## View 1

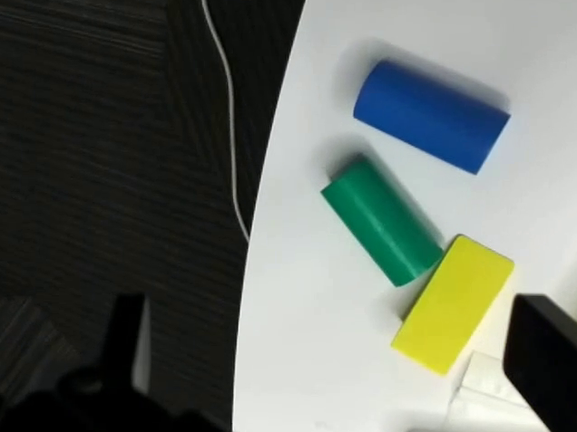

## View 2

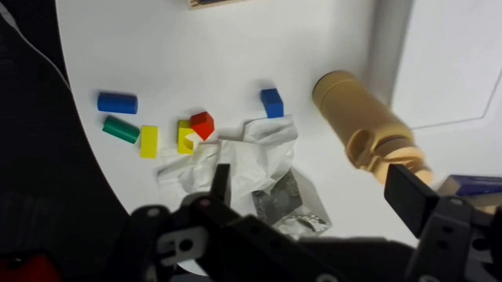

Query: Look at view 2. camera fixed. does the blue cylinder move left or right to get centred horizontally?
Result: right
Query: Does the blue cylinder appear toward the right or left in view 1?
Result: right
